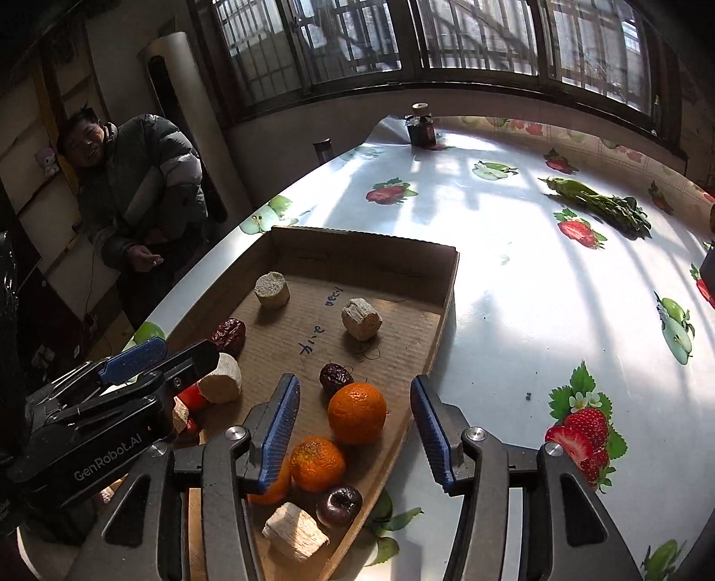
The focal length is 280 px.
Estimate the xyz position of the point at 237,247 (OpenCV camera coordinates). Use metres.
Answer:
(-0.146, -0.078, 0.320)

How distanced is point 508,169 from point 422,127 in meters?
0.21

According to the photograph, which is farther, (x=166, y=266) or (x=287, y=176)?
(x=287, y=176)

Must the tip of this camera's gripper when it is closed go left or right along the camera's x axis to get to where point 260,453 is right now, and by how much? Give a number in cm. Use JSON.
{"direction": "left", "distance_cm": 2.8}

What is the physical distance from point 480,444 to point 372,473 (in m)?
0.10

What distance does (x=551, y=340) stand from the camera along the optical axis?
0.17 m

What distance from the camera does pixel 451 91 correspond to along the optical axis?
2.730ft

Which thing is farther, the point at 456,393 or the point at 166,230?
the point at 166,230

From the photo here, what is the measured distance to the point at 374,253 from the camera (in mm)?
240

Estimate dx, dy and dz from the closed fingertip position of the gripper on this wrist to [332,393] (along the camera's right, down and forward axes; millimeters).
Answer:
(-14, 18, 40)

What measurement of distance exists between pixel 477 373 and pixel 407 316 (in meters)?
0.07

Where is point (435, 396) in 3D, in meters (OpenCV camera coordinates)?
(0.031, 0.033, 0.097)

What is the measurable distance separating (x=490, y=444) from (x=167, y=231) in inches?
41.14

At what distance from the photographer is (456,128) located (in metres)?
0.49

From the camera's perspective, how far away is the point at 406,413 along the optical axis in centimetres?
16.2

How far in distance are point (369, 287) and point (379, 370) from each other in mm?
82

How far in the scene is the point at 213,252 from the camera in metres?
0.31

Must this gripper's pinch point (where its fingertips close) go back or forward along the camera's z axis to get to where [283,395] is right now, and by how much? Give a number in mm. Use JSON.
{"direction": "back", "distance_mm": 32}

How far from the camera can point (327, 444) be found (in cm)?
13.6

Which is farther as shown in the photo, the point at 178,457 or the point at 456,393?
the point at 456,393

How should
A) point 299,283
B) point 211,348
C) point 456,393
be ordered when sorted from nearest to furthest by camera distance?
point 211,348
point 456,393
point 299,283

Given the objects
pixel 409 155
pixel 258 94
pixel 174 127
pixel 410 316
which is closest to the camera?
pixel 410 316

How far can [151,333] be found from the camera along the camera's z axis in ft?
0.81

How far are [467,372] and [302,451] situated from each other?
118mm

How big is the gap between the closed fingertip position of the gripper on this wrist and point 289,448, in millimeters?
75

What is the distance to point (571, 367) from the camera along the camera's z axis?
0.494 ft

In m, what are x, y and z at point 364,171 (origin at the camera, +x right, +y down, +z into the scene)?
(0.020, -0.241, 0.441)
